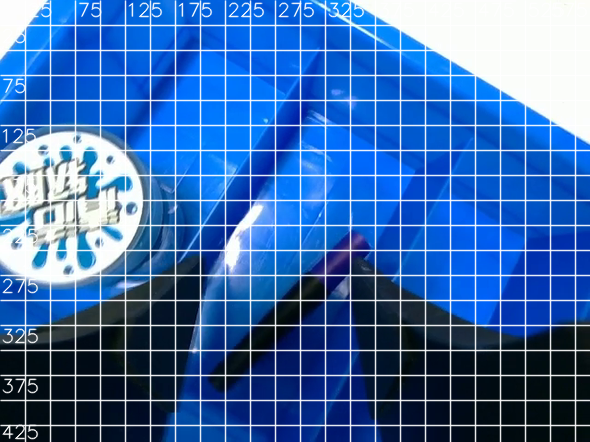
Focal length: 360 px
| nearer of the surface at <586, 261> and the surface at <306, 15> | surface at <306, 15> |
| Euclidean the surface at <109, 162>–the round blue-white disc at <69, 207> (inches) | 0.9 |
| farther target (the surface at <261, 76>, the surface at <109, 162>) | surface at <261, 76> |
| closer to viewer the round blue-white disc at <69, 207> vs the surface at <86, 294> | round blue-white disc at <69, 207> |
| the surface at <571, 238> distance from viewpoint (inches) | 7.5 |
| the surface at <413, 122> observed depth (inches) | 7.0 |
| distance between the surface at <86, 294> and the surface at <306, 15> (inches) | 7.0 |
